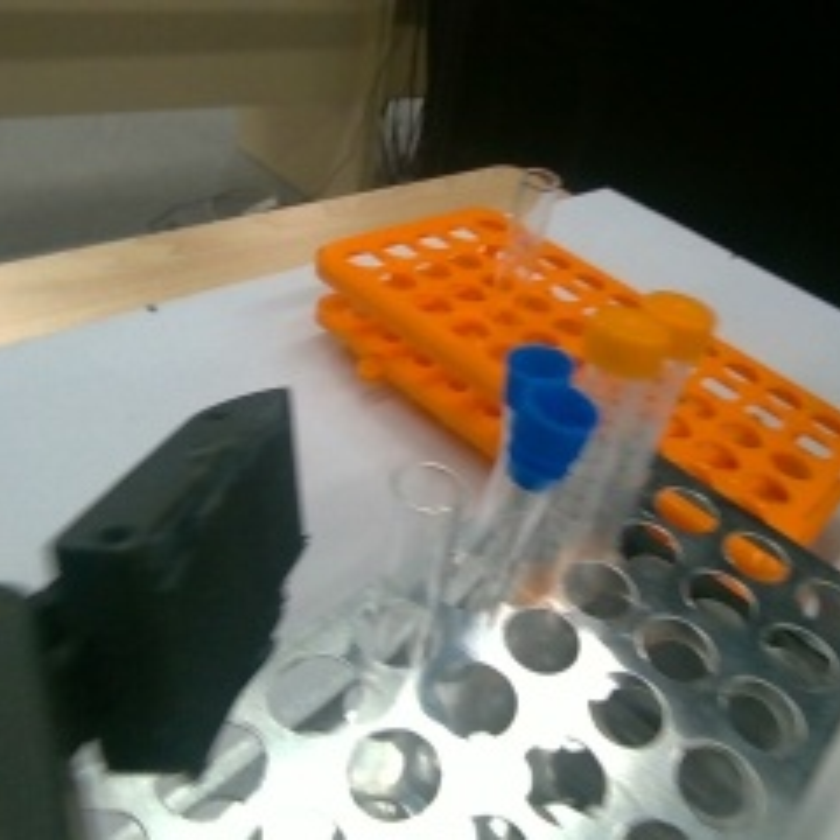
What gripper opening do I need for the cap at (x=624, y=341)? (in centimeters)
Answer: 2.0 centimetres
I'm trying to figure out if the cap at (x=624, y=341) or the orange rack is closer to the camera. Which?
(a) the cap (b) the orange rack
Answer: a
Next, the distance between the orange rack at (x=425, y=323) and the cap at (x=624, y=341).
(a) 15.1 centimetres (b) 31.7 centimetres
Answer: a
